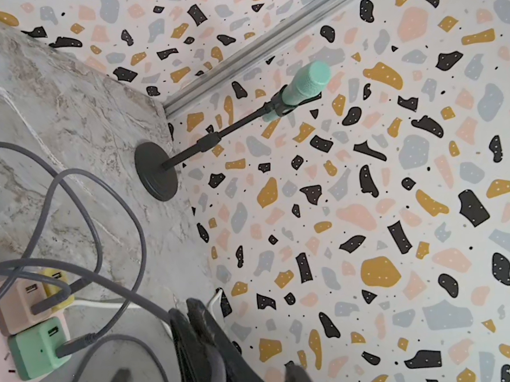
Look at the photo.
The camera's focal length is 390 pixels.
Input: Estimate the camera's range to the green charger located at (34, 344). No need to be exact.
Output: 35 cm from the camera.
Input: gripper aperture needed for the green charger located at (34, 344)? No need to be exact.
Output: I'd say 5 cm.
